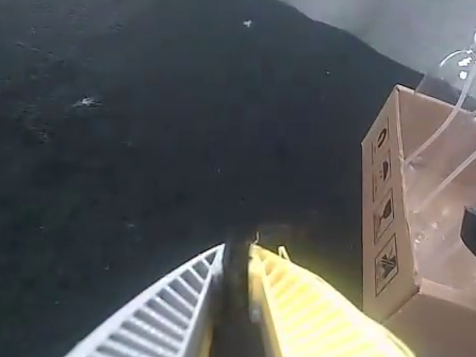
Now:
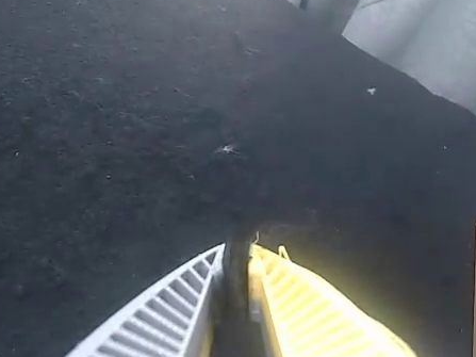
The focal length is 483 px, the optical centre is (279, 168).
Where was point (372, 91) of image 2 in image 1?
[248, 23]
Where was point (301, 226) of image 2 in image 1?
[180, 171]
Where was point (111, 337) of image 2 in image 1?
on the gripper
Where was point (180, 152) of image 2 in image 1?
[31, 113]
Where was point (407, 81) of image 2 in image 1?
[284, 9]
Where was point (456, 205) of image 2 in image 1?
[340, 127]
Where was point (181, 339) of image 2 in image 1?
on the gripper
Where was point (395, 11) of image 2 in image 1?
out of view
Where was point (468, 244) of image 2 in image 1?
[353, 163]
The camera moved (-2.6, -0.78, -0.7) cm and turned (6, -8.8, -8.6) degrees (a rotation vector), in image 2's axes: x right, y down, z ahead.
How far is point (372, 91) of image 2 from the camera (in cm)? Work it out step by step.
In image 1: (248, 23)
Lens distortion: small
Corrected for the turn = (248, 23) rotated by (-6, 8.8, 8.6) degrees = (340, 79)
Disparity in x = 340 − 372 = -32 px
Pixels from centre = 340 − 279 = 61 px
Depth = (focal length × move right − pixels from centre × move ahead) ÷ disparity = (483 × (-2.6) − 61 × (-0.7)) ÷ (-32) = (-1255.8 − (-42.7)) ÷ (-32) = -1213.1 ÷ (-32) = 37.9 cm
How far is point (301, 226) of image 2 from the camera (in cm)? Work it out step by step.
In image 1: (180, 171)
Lens distortion: small
Corrected for the turn = (180, 171) rotated by (-6, 8.8, 8.6) degrees = (252, 212)
Disparity in x = 252 − 301 = -49 px
Pixels from centre = 252 − 279 = -27 px
Depth = (focal length × move right − pixels from centre × move ahead) ÷ disparity = (483 × (-2.6) − (-27) × (-0.7)) ÷ (-49) = (-1255.8 − 18.9) ÷ (-49) = -1274.7 ÷ (-49) = 26.0 cm
